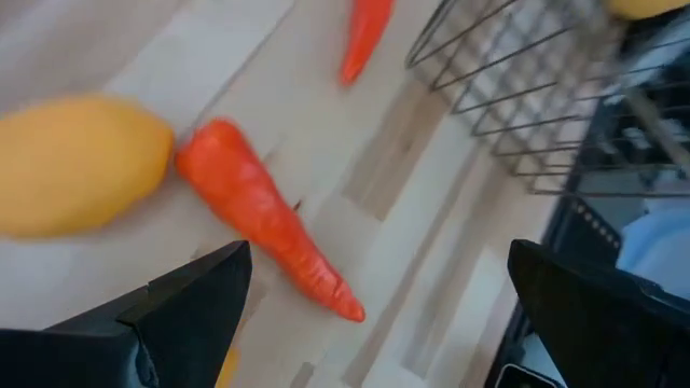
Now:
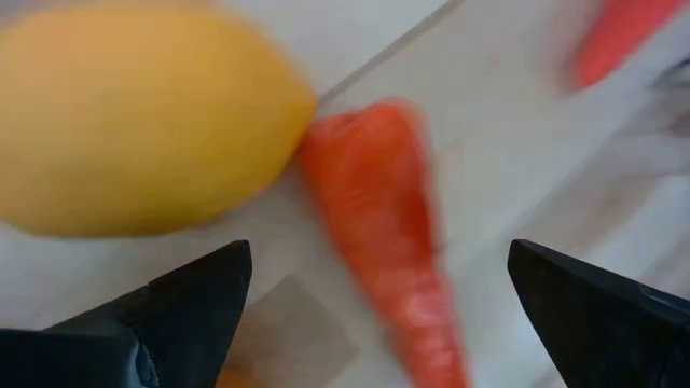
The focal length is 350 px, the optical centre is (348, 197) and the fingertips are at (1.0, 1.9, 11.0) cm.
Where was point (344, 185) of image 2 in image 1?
[208, 176]
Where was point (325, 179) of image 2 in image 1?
[197, 176]
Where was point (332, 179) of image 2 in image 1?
[201, 174]
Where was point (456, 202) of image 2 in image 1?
[297, 174]
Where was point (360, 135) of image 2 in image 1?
[208, 144]
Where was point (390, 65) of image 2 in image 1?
[228, 100]
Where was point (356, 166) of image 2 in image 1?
[211, 163]
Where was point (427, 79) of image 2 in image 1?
[254, 102]
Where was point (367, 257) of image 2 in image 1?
[243, 219]
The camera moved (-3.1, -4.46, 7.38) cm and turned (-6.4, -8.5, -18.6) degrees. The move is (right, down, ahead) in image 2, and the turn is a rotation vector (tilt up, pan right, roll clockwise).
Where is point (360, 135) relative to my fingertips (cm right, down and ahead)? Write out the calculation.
Match in image 1: (208, 144)
Lens distortion: small
Corrected for the turn = (208, 144) rotated by (6.4, 8.5, 18.6) degrees = (291, 73)
Shift in x = 291 − 360 = -69 px
Pixels from centre = 291 − 348 = -57 px
Depth = (focal length × move right − pixels from centre × move ahead) ÷ shift = (350 × (-3.1) − (-57) × 7.38) ÷ (-69) = (-1085 − (-420.66)) ÷ (-69) = -664.34 ÷ (-69) = 9.6 cm
Right of the camera = (x − centre x) × depth ÷ focal length = (360 − 348) × 9.6 ÷ 350 = 0.3 cm
Down from the camera = (y − centre y) × depth ÷ focal length = (135 − 197) × 9.6 ÷ 350 = -1.7 cm
Offset = (right, down, depth) − fingertips = (0.3, -1.7, 9.6) − (1.0, 1.9, 11.0) = (-0.7, -3.6, -1.4) cm
Would the fingertips close on that exact spot? no
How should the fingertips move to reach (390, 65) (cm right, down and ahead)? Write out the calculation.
Match in image 1: (228, 100)
Lens distortion: small
Corrected for the turn = (228, 100) rotated by (6.4, 8.5, 18.6) degrees = (322, 35)
Shift in x = 322 − 390 = -68 px
Pixels from centre = 322 − 348 = -26 px
Depth = (focal length × move right − pixels from centre × move ahead) ÷ shift = (350 × (-3.1) − (-26) × 7.38) ÷ (-68) = (-1085 − (-191.88)) ÷ (-68) = -893.12 ÷ (-68) = 13.1 cm
Right of the camera = (x − centre x) × depth ÷ focal length = (390 − 348) × 13.1 ÷ 350 = 1.6 cm
Down from the camera = (y − centre y) × depth ÷ focal length = (65 − 197) × 13.1 ÷ 350 = -4.9 cm
Offset = (right, down, depth) − fingertips = (1.6, -4.9, 13.1) − (1.0, 1.9, 11.0) = (0.6, -6.8, 2.1) cm
Would the fingertips close on that exact spot? no
